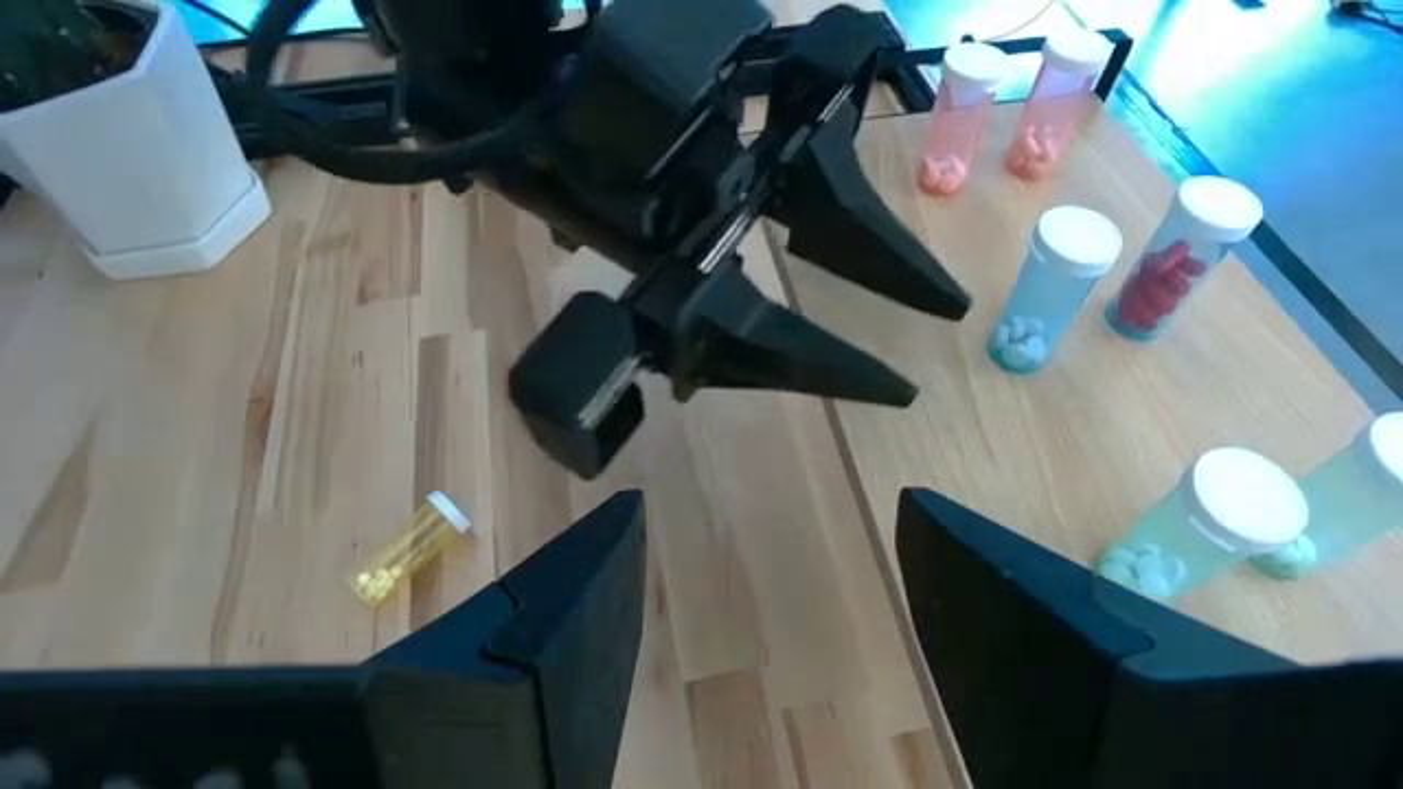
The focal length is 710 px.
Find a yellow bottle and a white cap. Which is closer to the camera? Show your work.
Yellow bottle: pixel (441, 522), depth: about 37.7 cm
White cap: pixel (1079, 242), depth: about 22.8 cm
Depths: 22.8 < 37.7
Closer: white cap
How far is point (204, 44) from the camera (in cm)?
65.2
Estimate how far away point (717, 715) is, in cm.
33.8
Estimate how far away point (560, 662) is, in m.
0.06
